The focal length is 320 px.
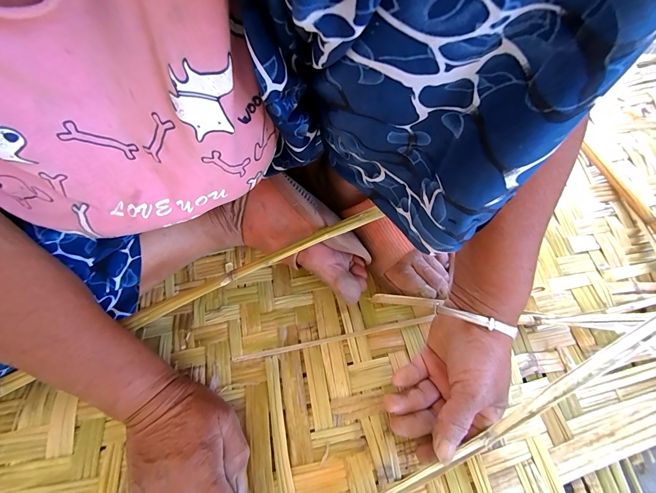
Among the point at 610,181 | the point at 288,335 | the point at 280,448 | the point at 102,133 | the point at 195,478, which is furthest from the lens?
the point at 610,181

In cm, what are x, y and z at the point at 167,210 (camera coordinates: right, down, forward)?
(-11.3, -2.5, 22.2)

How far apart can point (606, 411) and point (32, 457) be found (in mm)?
536

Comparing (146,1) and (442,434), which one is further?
(442,434)

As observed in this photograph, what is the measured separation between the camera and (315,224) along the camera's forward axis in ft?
1.03

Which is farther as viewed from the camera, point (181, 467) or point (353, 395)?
point (353, 395)

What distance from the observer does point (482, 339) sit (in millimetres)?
247

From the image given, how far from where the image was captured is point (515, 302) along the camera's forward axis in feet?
0.81

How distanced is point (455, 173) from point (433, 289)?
8.31 inches

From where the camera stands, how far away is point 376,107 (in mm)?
129

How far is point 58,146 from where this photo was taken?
175mm

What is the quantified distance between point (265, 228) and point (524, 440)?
318 mm

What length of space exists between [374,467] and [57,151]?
12.82 inches

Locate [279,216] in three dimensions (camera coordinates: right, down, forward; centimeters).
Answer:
(-5.1, -3.1, 32.9)

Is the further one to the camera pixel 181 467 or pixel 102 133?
pixel 181 467

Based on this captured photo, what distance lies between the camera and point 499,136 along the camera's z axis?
116 millimetres

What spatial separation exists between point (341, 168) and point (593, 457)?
34.0 centimetres

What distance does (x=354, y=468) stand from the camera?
0.27 m

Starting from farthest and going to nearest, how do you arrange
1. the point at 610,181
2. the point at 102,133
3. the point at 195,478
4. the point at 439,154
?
the point at 610,181 > the point at 195,478 > the point at 102,133 > the point at 439,154

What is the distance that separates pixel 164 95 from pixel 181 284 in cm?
26.5

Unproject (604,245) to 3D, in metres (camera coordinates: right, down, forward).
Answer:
(0.328, -0.001, 0.374)

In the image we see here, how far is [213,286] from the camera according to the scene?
0.962 feet

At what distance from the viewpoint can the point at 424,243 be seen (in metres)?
0.20
